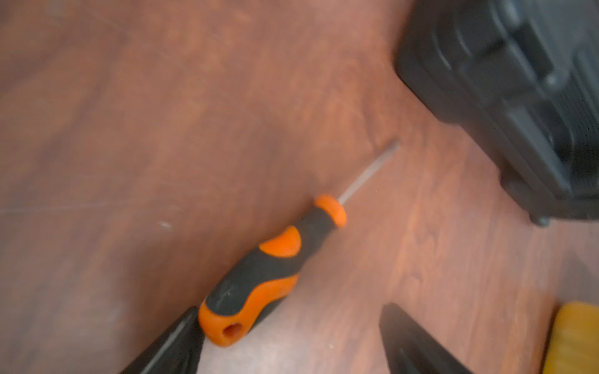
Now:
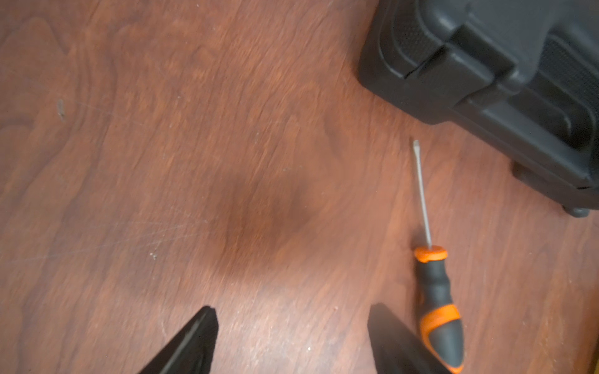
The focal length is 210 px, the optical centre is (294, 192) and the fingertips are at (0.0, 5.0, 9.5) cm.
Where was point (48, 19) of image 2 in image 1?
out of view
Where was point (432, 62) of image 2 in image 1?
[490, 53]
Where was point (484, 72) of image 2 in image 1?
[531, 72]
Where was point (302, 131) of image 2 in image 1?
[341, 108]
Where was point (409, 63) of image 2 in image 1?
[464, 51]
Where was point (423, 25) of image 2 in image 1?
[494, 12]
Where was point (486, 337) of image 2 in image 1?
[476, 332]
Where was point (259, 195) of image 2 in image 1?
[295, 167]
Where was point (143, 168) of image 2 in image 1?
[164, 112]
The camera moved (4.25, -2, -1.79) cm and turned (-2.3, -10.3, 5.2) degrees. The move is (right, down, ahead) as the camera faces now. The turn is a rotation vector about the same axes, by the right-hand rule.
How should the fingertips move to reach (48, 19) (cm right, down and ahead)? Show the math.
In image 1: out of view, so can't triangulate
Depth ≈ 11.0 cm
Right of the camera ≈ -12.9 cm
Down from the camera ≈ -8.6 cm
Offset = (right, down, depth) - fingertips = (-12.9, -8.6, 11.0) - (0.0, 5.0, 9.5) = (-12.9, -13.6, 1.5) cm
Is that point where the fingertips would close? no
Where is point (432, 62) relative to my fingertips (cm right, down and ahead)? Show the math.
In image 1: (490, 53)
Lens distortion: small
Corrected for the turn = (490, 53) rotated by (2.3, 10.3, -5.2) degrees = (566, -16)
Shift in x = 566 - 432 = 134 px
Pixels from centre = 566 - 294 = 272 px
Depth = (focal length * move right - pixels from centre * move ahead) / shift = (210 * 4.25 - 272 * (-1.79)) / 134 = (892.5 - (-486.88)) / 134 = 1379.38 / 134 = 10.3 cm
Right of the camera ≈ 6.8 cm
Down from the camera ≈ -6.0 cm
Offset = (right, down, depth) - fingertips = (6.8, -6.0, 10.3) - (0.0, 5.0, 9.5) = (6.8, -11.0, 0.8) cm
Is that point where the fingertips would close? no
